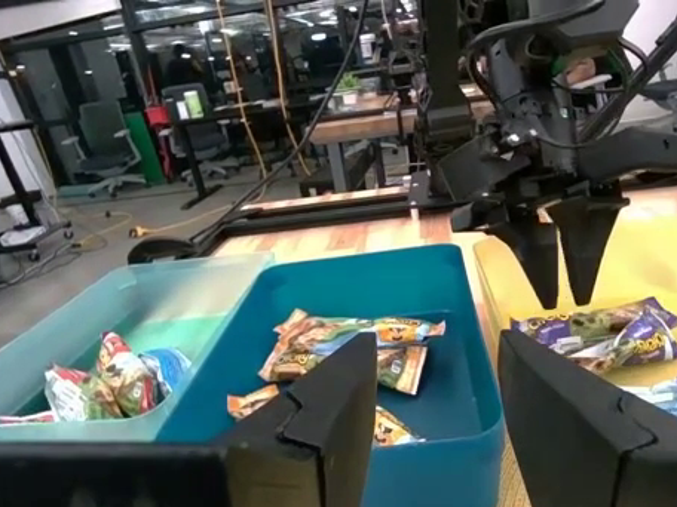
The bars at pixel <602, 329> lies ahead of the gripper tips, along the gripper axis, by 9 in.
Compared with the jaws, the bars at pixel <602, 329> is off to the right.
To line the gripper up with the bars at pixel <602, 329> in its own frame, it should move 5 in to the right and 4 in down.
